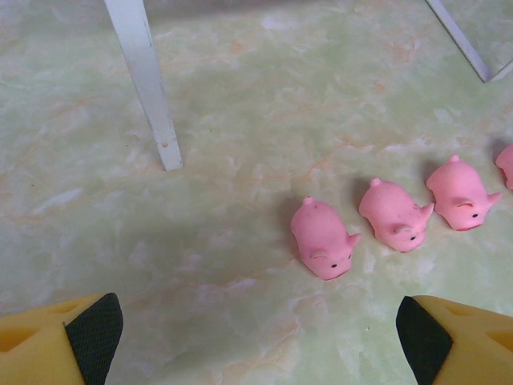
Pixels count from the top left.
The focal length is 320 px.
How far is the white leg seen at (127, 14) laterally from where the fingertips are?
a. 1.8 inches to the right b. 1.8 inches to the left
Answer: b. 1.8 inches to the left
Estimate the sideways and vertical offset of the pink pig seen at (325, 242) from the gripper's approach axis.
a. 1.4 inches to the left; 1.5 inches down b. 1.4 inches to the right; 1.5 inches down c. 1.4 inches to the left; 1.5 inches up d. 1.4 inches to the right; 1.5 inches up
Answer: b. 1.4 inches to the right; 1.5 inches down
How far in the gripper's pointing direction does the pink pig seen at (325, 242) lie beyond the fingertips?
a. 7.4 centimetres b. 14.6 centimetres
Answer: a. 7.4 centimetres
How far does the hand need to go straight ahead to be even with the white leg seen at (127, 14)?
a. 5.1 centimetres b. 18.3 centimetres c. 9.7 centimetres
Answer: a. 5.1 centimetres
